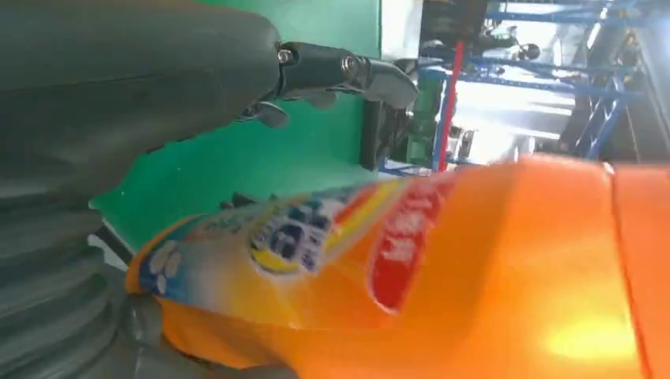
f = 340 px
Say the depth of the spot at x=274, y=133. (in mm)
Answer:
It's about 500 mm away.
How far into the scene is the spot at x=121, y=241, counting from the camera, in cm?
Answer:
28.7 cm.
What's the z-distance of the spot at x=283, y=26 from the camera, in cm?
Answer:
Estimated at 46.4 cm.
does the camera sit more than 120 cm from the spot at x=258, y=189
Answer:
no
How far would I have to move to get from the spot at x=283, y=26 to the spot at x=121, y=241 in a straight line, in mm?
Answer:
Best guess: 341 mm.
